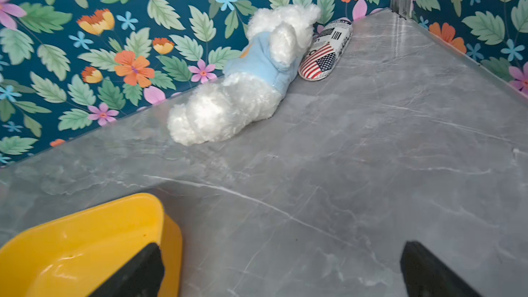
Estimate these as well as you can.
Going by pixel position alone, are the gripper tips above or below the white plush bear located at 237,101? below
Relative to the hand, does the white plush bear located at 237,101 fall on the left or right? left
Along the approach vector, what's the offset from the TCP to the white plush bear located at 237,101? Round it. 9 in
